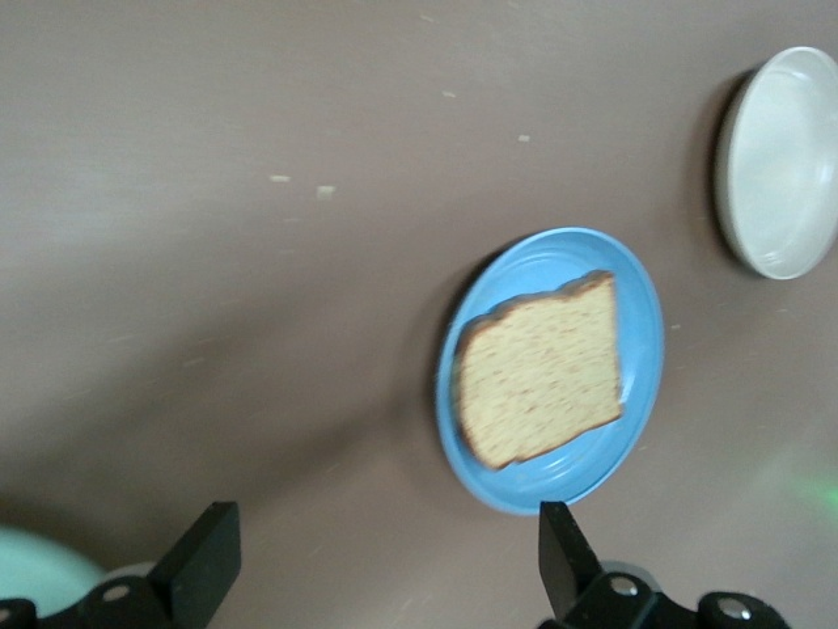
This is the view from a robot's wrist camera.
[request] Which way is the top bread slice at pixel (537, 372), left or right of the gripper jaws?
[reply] right
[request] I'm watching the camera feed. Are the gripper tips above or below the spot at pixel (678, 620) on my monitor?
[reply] above
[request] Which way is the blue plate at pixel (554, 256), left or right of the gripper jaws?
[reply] right
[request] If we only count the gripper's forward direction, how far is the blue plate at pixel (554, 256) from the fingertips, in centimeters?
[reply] 20.7 cm
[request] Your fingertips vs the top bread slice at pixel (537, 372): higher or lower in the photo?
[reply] lower
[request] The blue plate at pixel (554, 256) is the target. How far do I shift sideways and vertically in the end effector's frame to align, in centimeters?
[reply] 10.4 cm to the right and 9.0 cm up
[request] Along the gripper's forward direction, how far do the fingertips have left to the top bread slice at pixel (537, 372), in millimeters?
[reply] 190 mm
